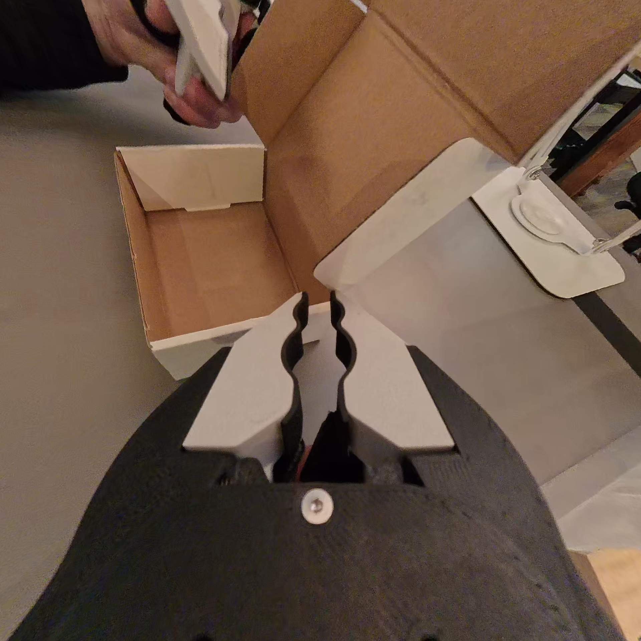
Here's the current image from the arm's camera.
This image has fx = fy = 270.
Measured in 3D, the distance from the open mailer box at 194,180 to the white board at 555,249 is 41 cm.
Measured in 3D, the distance from the spot at 33,52 to the spot at 458,294 is 41 cm.
Measured in 3D, the distance from the spot at 561,503 to the spot at 154,149 is 38 cm.
